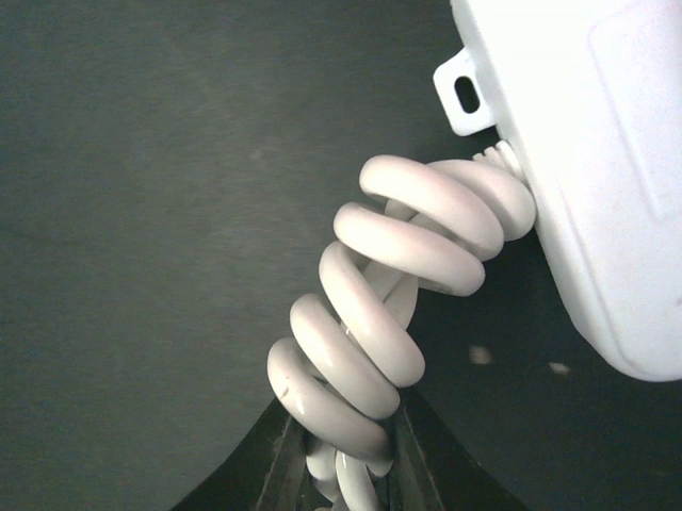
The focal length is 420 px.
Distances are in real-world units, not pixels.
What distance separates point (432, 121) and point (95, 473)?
0.161 m

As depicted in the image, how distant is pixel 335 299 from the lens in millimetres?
78

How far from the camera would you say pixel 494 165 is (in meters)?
0.084

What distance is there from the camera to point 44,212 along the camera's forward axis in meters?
0.130

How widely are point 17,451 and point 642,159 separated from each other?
213 mm

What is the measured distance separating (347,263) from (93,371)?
0.108m

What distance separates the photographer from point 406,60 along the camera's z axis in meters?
0.092

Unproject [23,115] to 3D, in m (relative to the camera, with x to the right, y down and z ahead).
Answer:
(-0.095, -0.043, 0.125)

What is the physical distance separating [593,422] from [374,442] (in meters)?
0.059

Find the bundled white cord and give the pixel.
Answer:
(373, 309)

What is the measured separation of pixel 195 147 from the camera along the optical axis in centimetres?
11.0

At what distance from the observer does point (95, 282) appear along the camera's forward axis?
0.129m

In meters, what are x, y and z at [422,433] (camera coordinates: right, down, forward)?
(0.014, 0.029, 0.067)

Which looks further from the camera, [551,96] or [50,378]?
[50,378]

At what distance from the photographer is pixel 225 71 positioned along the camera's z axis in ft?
0.341

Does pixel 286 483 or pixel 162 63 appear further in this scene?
pixel 162 63

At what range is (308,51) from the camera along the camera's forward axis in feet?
0.320
